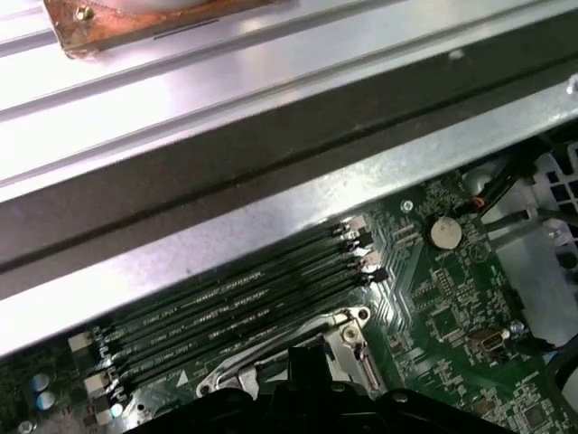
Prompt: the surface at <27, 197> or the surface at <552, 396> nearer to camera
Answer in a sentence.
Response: Between the surface at <27, 197> and the surface at <552, 396>, the one that comes first in depth is the surface at <27, 197>.

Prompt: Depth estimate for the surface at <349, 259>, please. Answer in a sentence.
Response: Seen from the camera, the surface at <349, 259> lies at a depth of 0.203 meters.

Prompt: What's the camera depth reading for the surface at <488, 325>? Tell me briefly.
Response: The surface at <488, 325> sits 0.216 meters from the camera.

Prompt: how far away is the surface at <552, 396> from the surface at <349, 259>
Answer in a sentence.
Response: Measured in 3D, the distance from the surface at <349, 259> to the surface at <552, 396> is 0.153 meters.

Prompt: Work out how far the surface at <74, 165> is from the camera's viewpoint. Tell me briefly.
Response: The surface at <74, 165> is at a depth of 0.212 meters.

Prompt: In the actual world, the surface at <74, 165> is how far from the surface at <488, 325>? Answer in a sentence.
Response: The surface at <74, 165> and the surface at <488, 325> sit about 0.267 meters from each other.

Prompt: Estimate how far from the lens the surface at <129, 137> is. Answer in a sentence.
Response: Along the camera's viewing axis, the surface at <129, 137> is 0.218 meters out.

